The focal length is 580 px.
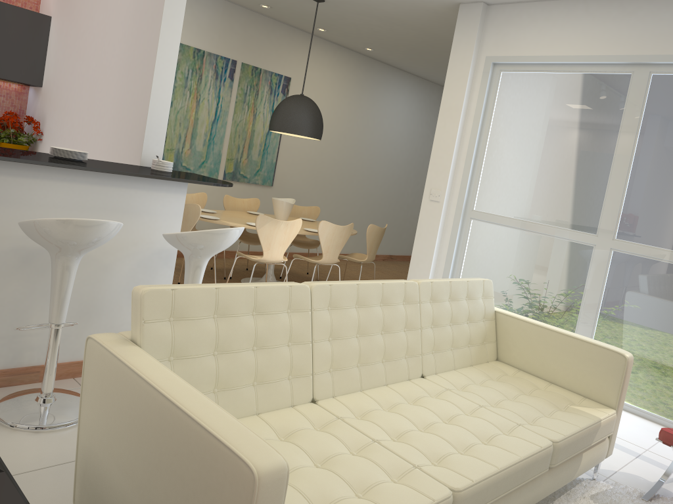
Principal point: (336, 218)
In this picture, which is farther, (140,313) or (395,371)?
(395,371)

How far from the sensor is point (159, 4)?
156 inches

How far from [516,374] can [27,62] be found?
16.2 feet

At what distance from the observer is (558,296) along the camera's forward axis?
16.0 feet

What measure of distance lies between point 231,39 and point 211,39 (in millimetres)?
291

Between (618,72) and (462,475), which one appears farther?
(618,72)

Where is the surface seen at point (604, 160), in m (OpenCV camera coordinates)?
(2.16, -0.46, 4.70)

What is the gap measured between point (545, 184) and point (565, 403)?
7.96 feet

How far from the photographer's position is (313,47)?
8.11 m

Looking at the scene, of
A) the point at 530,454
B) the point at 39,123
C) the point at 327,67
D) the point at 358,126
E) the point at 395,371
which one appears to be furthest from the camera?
the point at 358,126

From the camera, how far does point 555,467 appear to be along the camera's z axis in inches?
103

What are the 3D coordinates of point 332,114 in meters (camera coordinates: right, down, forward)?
(-0.05, -1.53, 8.61)

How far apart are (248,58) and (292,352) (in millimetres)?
5702

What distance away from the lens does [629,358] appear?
308 cm

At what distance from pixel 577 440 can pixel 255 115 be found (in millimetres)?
5886

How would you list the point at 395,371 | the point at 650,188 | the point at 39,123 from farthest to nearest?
the point at 39,123, the point at 650,188, the point at 395,371

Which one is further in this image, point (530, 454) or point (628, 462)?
point (628, 462)

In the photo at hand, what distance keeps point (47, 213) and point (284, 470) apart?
2.27m

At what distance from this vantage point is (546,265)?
16.3 feet

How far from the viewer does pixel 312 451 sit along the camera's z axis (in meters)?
2.06

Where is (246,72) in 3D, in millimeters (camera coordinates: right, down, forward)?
(-1148, -1848, 7394)

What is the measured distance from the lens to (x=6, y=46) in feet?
17.0

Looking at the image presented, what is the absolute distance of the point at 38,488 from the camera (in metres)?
2.28
